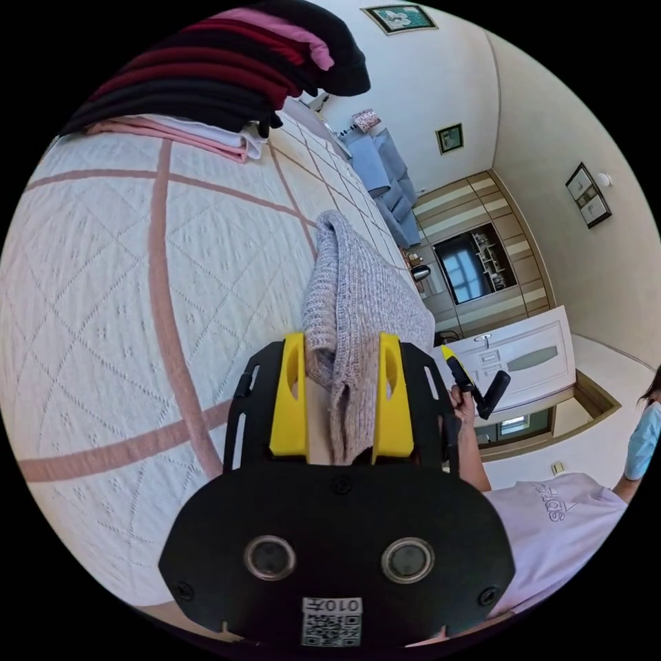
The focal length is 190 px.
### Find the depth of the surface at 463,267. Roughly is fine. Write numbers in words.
three hundred twenty-four centimetres

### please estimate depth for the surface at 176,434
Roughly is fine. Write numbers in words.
eight centimetres

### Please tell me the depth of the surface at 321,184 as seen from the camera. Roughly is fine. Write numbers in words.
thirty-nine centimetres

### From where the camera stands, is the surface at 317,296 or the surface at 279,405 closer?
the surface at 279,405

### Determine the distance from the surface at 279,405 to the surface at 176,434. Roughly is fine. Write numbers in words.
seven centimetres

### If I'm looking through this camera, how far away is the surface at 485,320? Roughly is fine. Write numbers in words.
three hundred thirteen centimetres

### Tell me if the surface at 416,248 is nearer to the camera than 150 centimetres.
nope

